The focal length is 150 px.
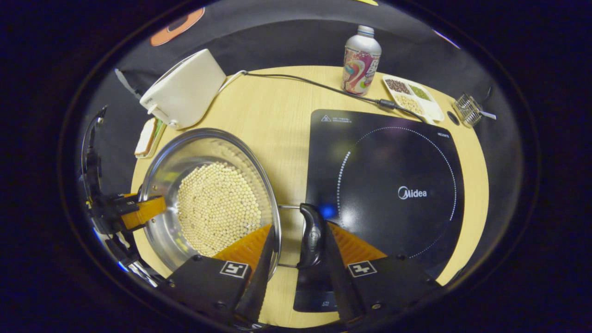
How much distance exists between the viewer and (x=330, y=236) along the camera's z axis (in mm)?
119

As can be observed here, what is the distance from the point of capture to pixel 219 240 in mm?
181

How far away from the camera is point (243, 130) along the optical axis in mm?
276

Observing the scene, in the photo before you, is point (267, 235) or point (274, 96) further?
point (274, 96)

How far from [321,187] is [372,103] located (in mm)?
244

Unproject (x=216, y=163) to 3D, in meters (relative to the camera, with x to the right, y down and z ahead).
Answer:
(-0.126, -0.013, 0.210)

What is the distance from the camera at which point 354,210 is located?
0.16 m

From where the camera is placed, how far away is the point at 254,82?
333 millimetres

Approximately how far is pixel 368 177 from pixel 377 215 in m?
0.06

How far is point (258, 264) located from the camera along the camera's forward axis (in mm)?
74

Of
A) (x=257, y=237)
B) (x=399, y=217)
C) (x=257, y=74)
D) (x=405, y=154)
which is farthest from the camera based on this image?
(x=257, y=74)

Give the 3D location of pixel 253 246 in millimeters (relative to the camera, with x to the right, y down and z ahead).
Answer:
(-34, 68, 100)

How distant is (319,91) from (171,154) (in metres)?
0.32

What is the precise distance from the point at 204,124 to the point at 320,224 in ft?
1.15

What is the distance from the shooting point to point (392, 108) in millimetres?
238

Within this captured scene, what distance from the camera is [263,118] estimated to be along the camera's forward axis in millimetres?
280

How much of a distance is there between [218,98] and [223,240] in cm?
39.3

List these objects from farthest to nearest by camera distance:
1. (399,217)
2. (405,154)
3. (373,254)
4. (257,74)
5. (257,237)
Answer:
1. (257,74)
2. (405,154)
3. (399,217)
4. (257,237)
5. (373,254)

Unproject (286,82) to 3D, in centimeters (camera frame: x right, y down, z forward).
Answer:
(-2.6, -24.9, 31.5)

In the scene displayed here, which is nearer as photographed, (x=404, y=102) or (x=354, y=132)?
(x=354, y=132)

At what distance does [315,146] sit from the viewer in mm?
198

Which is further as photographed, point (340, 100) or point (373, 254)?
point (340, 100)

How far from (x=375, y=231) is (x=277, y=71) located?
47.7cm
